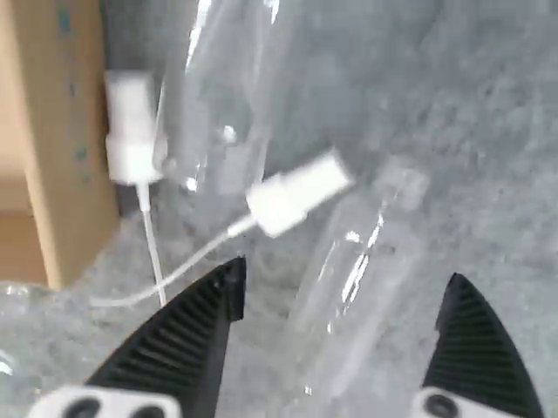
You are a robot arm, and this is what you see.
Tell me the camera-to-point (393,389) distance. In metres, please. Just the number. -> 0.22
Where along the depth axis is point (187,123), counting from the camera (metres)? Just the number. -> 0.16
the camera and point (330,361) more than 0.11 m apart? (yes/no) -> Yes.
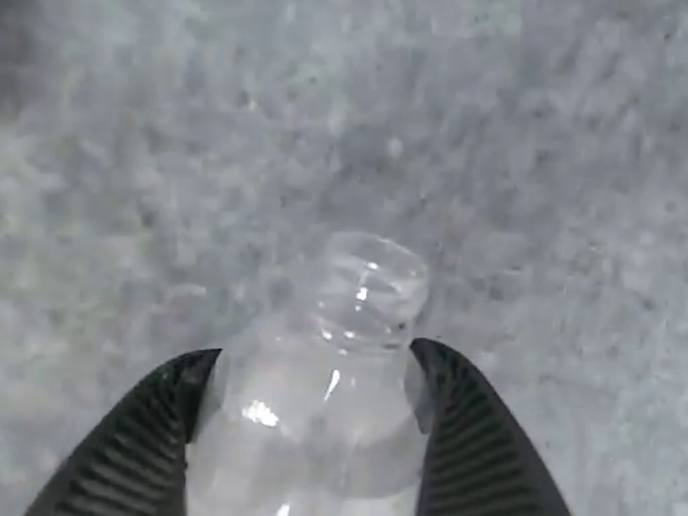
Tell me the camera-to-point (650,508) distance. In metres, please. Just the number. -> 0.20
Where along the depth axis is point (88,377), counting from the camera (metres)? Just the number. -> 0.17
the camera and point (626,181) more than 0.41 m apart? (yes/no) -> No.
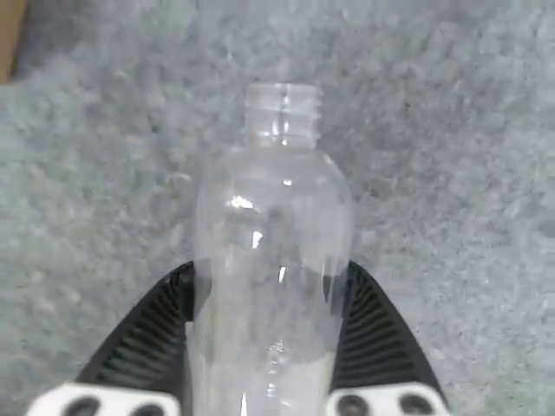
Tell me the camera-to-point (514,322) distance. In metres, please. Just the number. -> 0.22
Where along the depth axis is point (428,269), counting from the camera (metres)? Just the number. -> 0.20
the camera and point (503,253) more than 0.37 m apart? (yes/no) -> No.
